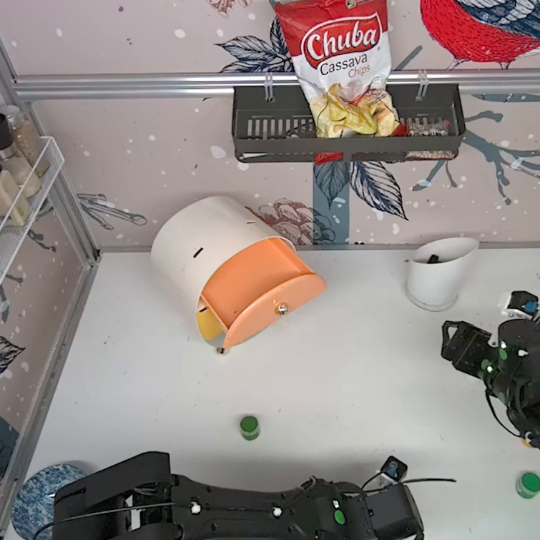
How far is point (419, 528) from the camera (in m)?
0.620
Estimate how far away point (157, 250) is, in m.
0.953
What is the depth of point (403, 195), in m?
1.192
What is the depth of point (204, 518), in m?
0.467
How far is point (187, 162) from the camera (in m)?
1.104
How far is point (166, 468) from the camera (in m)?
0.470
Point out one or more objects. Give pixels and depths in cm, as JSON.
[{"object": "orange top drawer", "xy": [251, 287], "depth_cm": 90.6}, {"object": "white round drawer cabinet", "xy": [194, 237], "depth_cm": 94.7}, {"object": "green paint can", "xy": [529, 484], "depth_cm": 84.3}, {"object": "white ceramic utensil cup", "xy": [434, 272], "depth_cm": 106.2}]
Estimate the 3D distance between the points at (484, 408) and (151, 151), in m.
0.814
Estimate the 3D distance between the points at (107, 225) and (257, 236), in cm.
48.2
